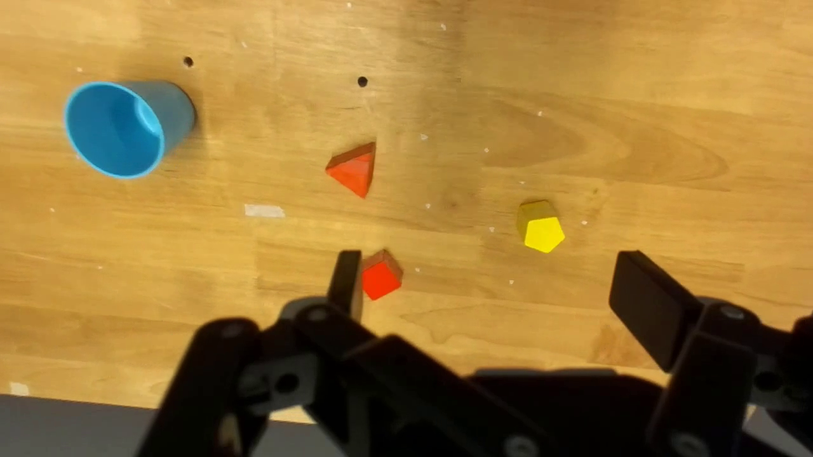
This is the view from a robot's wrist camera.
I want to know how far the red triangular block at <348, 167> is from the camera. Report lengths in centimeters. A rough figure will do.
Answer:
45 centimeters.
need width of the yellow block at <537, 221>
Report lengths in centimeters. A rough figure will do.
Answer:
4 centimeters.
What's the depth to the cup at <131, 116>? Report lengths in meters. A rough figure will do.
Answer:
0.46 meters.
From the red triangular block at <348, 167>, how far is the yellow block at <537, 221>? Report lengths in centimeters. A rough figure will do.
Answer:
20 centimeters.
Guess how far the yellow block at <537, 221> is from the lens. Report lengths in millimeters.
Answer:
469 millimeters.
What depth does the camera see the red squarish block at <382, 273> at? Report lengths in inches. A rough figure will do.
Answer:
20 inches.
